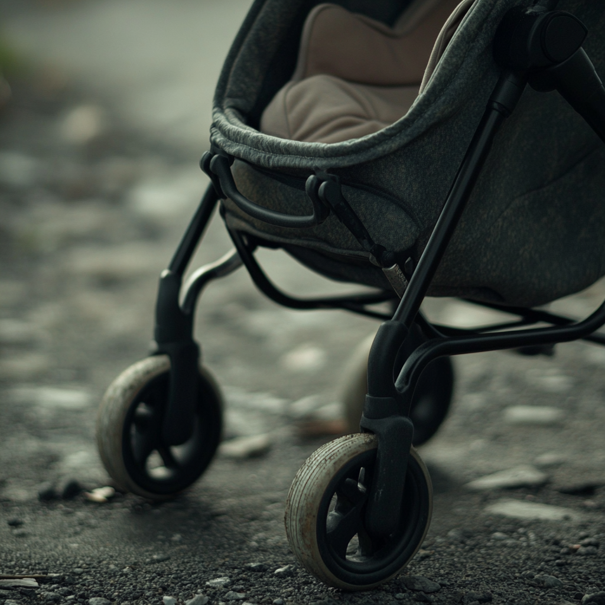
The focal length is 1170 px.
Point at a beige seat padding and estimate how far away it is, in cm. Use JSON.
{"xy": [333, 109], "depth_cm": 137.5}
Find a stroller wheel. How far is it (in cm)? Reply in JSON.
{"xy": [344, 515], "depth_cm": 127.8}
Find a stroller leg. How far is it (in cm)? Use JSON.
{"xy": [167, 389], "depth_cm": 152.9}
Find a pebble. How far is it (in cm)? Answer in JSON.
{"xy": [532, 510], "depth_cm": 153.8}
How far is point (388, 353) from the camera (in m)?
1.257
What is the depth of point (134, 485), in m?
1.498
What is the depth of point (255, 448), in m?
1.760
